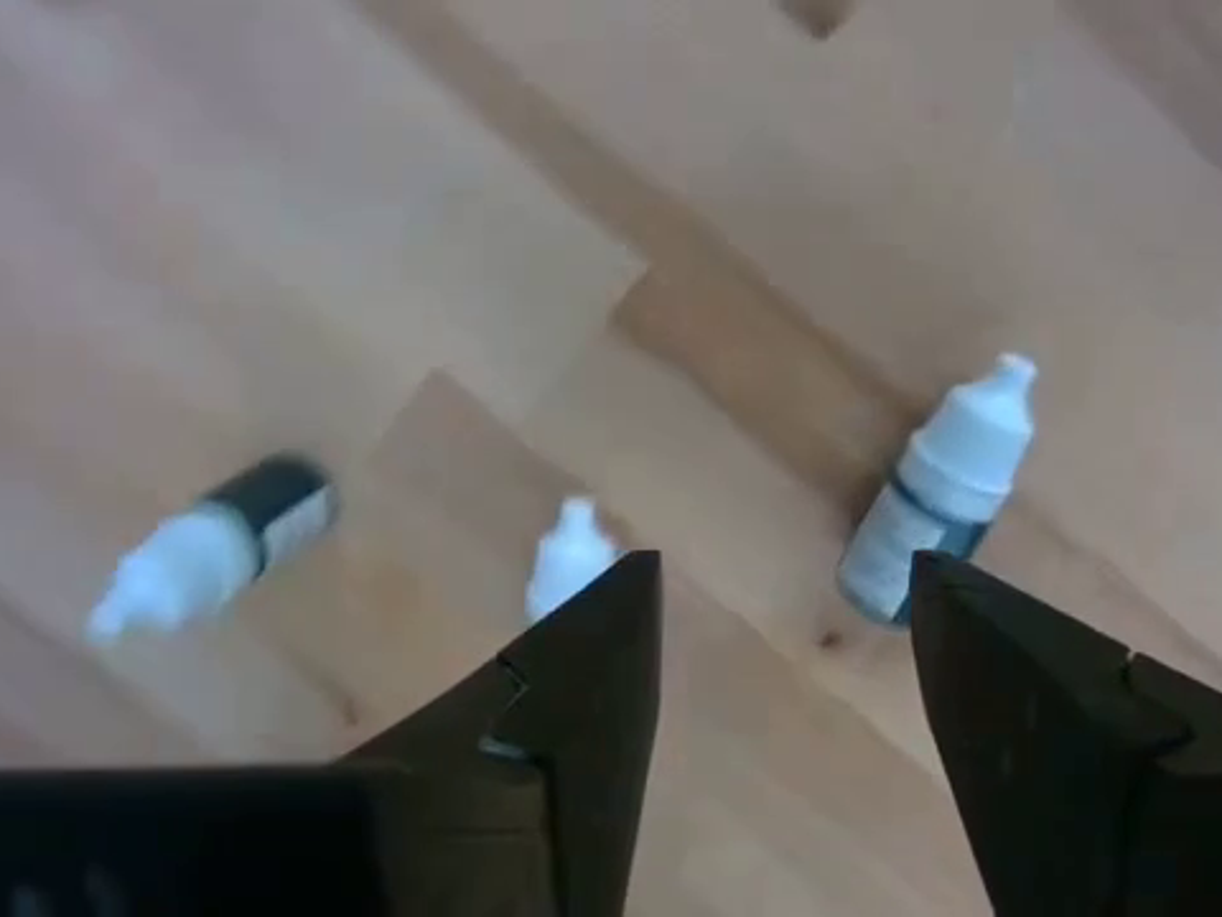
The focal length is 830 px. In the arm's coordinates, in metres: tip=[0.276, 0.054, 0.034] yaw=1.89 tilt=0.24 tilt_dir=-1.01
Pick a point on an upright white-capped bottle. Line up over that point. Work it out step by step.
Upright white-capped bottle: at (945, 485)
Spot straight below the gripper: (838, 455)
Gap right in the image ≈ 0.018 m
Gap up in the image ≈ 0.003 m
Image right, in the arm's axes = (cos(yaw), sin(yaw)) = (cos(1.89), sin(1.89)) = (-0.314, 0.949)
Image up, in the arm's axes = (-sin(yaw), cos(yaw)) = (-0.949, -0.314)
Move = gap right * image right + gap up * image up = 0.018 * (-0.314, 0.949) + 0.003 * (-0.949, -0.314) = (-0.008, 0.016) m
Target = tip + move = (0.276, 0.054) + (-0.008, 0.016) = (0.268, 0.070) m
Distance to move = sqrt((-0.008)^2 + 0.016^2) = 0.018 m
Lined up already (within 0.02 m)? 0.018 < 0.02, so yes
